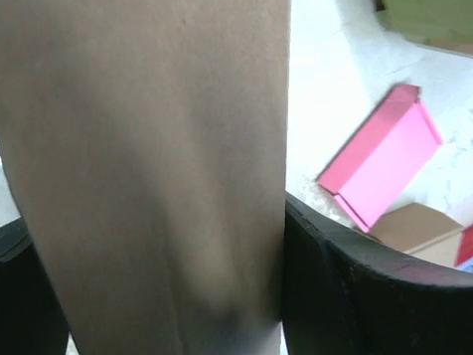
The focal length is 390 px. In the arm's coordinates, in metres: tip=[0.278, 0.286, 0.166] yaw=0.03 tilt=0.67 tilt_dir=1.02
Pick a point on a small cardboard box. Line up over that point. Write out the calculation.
Small cardboard box: at (416, 231)
Where the gripper would land: (175, 185)
Error right in the picture ≈ 0.337 m
Error up in the picture ≈ -0.170 m
Picture right, in the arm's axes = (cos(yaw), sin(yaw)) = (cos(0.03), sin(0.03)) = (1.000, 0.030)
Picture up, in the arm's axes = (-sin(yaw), cos(yaw)) = (-0.030, 1.000)
Move = error right × picture right + error up × picture up = 0.337 × (1.000, 0.030) + (-0.170) × (-0.030, 1.000) = (0.342, -0.160) m
Target = tip + move = (0.278, 0.286) + (0.342, -0.160) = (0.620, 0.126) m
Length of the move = √(0.342² + (-0.160)²) = 0.378 m
Already lined up (within 0.02 m)? 0.378 ≥ 0.02, so no
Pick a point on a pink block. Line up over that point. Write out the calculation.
Pink block: at (371, 172)
Where the gripper would land: (175, 185)
Error right in the picture ≈ 0.267 m
Error up in the picture ≈ -0.093 m, after correcting for the viewing angle (in raw pixels, the point is above the landing spot)
Picture right, in the arm's axes = (cos(yaw), sin(yaw)) = (cos(0.03), sin(0.03)) = (1.000, 0.030)
Picture up, in the arm's axes = (-sin(yaw), cos(yaw)) = (-0.030, 1.000)
Move = error right × picture right + error up × picture up = 0.267 × (1.000, 0.030) + (-0.093) × (-0.030, 1.000) = (0.270, -0.085) m
Target = tip + move = (0.278, 0.286) + (0.270, -0.085) = (0.548, 0.201) m
Length of the move = √(0.270² + (-0.085)²) = 0.283 m
Already lined up (within 0.02 m)? 0.283 ≥ 0.02, so no
